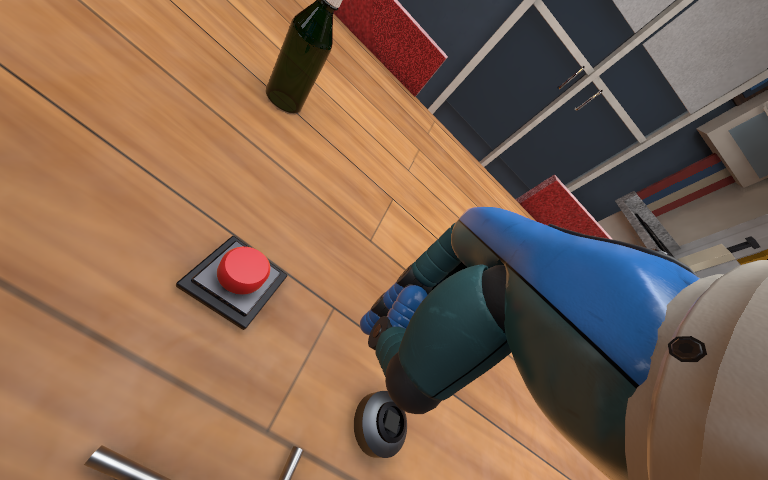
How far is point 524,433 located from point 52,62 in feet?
2.385

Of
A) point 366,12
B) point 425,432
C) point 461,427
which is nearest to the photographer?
point 425,432

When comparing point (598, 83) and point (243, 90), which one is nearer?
point (243, 90)

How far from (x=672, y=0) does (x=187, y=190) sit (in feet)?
10.749

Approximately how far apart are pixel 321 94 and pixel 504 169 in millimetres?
3036

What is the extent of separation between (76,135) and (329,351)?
1.022 ft

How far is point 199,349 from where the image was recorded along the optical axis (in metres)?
0.224

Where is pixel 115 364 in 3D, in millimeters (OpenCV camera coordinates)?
(-189, 88, 191)

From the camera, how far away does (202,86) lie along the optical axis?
366mm

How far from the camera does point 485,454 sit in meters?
0.347

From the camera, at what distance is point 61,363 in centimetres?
17.7

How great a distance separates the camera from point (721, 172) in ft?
8.141

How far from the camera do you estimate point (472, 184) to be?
2.682ft

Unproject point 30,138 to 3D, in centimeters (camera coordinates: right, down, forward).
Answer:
(-29.4, -8.4, 22.6)

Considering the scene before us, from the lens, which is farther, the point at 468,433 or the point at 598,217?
the point at 598,217

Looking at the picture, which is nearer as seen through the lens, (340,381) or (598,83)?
(340,381)

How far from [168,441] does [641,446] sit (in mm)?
262

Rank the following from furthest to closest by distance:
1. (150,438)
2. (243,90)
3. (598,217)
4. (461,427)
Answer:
(598,217)
(243,90)
(461,427)
(150,438)

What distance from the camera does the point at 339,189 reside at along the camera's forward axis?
1.419 ft

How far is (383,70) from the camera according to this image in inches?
33.15

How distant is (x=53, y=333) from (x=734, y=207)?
158.75 inches

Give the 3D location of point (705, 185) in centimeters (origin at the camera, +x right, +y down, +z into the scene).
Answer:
(305.3, -51.8, 257.6)

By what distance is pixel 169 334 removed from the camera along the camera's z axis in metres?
0.217
